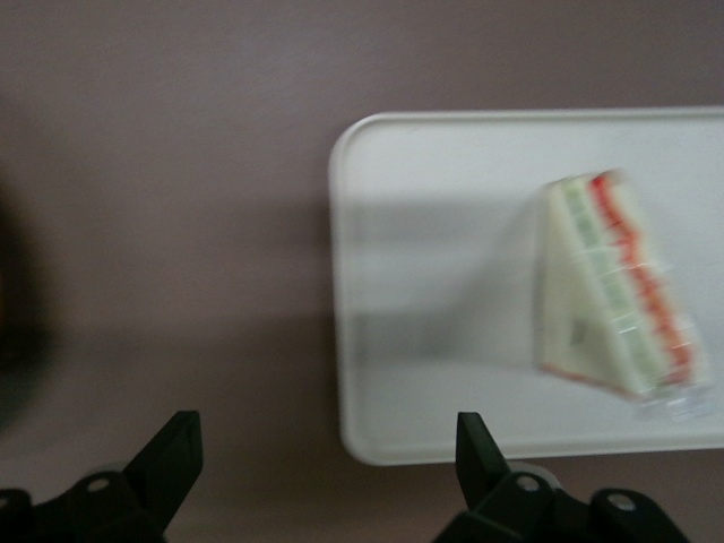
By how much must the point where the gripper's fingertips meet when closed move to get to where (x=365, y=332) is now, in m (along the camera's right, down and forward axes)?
(0.013, -0.012, 0.164)

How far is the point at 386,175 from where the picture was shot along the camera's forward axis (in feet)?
0.968

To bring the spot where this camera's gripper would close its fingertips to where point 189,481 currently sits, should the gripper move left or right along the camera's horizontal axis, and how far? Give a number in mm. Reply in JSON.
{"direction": "left", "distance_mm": 44}

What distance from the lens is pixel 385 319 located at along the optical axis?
1.067 feet

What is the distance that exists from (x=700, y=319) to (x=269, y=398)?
0.340 m

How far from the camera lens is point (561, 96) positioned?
28.7cm

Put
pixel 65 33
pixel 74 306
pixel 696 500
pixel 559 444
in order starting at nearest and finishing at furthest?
pixel 65 33 → pixel 74 306 → pixel 559 444 → pixel 696 500

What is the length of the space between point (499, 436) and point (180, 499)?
0.945 feet

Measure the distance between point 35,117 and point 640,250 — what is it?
0.385 meters

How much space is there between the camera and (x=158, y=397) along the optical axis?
0.335 meters

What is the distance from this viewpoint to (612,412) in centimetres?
35.8

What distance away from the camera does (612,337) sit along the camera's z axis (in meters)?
0.248

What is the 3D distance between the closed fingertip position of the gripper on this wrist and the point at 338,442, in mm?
208

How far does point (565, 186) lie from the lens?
0.300 m

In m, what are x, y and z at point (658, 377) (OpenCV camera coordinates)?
(0.156, 0.053, 0.232)

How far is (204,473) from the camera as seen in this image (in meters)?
0.357

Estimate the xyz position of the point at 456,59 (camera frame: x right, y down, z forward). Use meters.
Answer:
(0.058, -0.138, 0.277)

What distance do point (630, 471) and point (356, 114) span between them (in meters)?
0.373

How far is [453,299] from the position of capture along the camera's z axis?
323mm

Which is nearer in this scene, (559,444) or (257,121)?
(257,121)

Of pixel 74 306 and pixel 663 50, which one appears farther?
pixel 74 306

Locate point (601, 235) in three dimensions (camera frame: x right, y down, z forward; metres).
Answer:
(0.149, -0.026, 0.276)

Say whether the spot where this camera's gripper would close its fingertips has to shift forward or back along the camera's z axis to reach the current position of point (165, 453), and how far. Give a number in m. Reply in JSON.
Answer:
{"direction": "back", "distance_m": 0.041}

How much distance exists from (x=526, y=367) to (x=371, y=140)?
0.208 metres

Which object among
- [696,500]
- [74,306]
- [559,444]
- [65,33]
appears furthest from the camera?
[696,500]

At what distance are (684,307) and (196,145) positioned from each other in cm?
37.5

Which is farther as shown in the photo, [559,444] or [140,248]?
[559,444]
